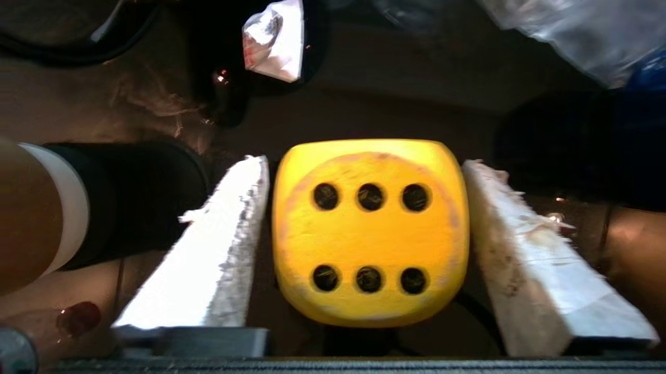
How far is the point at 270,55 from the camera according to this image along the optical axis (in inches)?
5.43

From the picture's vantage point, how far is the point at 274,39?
138mm

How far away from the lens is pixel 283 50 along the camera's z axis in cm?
13.9

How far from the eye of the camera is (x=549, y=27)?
13.7cm

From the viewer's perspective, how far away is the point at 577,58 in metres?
0.141

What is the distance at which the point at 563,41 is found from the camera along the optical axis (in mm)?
138

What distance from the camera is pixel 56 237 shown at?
5.14 inches

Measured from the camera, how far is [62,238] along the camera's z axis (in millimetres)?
134
